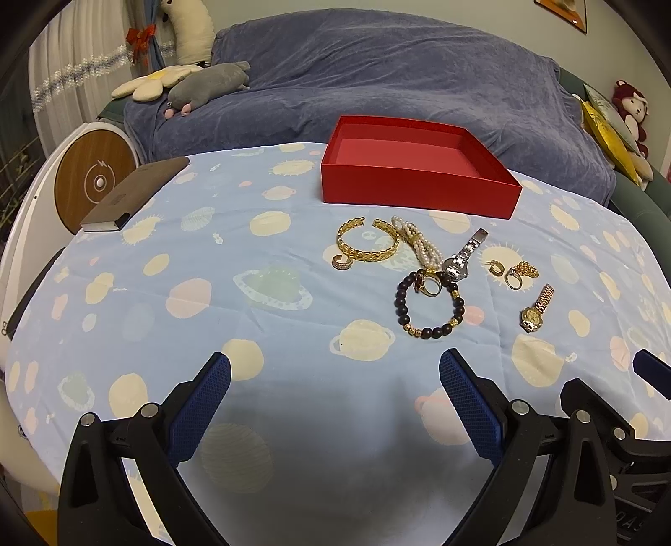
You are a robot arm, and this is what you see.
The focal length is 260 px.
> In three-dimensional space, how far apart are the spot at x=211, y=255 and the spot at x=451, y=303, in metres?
0.228m
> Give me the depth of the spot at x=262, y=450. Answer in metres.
0.129m
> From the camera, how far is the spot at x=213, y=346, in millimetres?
175mm
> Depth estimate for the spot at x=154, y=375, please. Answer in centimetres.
15.6cm
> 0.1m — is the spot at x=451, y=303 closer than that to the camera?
No
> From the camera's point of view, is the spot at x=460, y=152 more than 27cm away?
Yes
